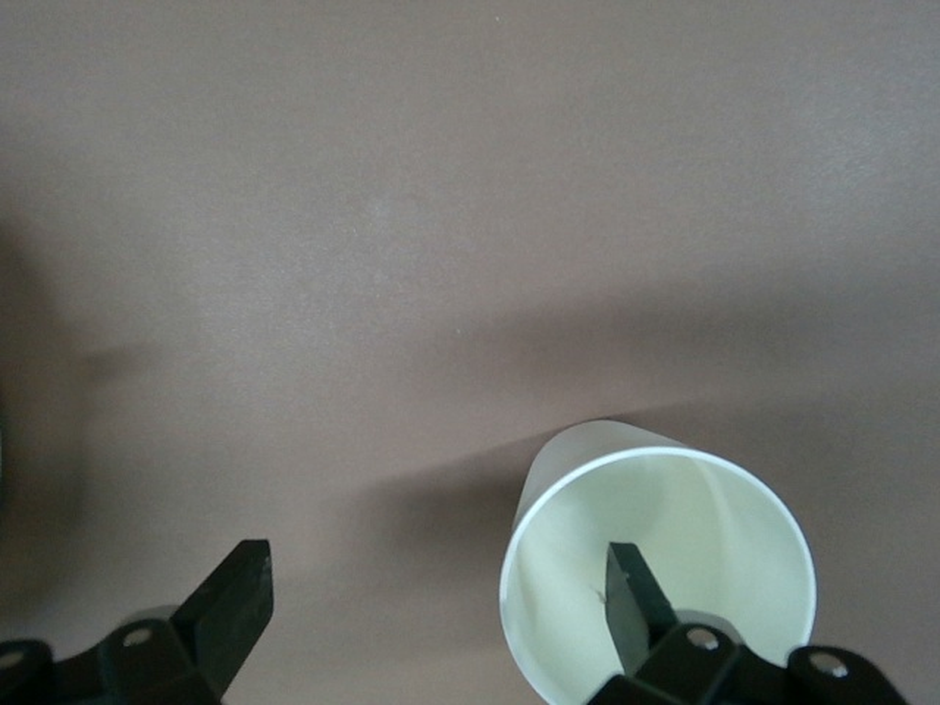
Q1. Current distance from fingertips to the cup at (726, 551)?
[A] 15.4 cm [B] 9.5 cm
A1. B

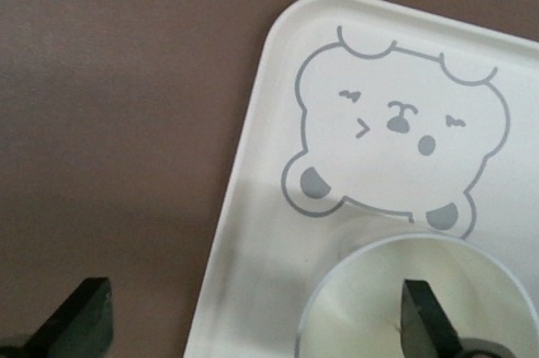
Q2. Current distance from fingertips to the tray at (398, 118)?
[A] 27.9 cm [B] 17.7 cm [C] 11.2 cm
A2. C

